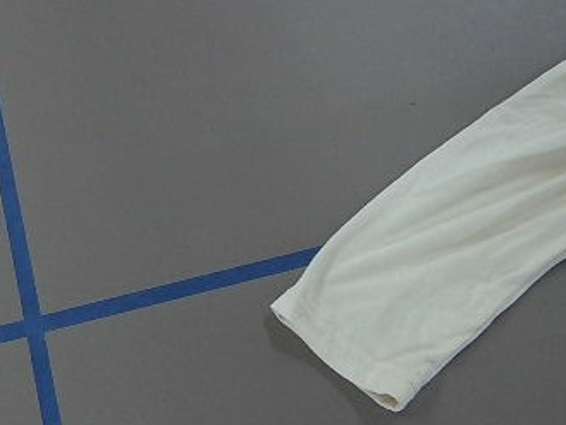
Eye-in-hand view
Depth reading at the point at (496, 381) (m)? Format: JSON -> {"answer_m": 0.471}
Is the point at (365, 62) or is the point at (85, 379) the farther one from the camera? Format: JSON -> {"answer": "point at (365, 62)"}
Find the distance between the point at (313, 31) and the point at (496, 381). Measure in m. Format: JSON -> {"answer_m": 0.244}
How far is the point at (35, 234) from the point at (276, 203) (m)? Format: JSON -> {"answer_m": 0.147}
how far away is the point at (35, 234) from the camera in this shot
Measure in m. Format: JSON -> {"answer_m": 0.472}
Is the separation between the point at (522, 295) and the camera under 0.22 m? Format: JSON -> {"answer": false}
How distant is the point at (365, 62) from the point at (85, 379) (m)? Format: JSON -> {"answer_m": 0.263}
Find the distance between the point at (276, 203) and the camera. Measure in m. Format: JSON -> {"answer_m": 0.490}
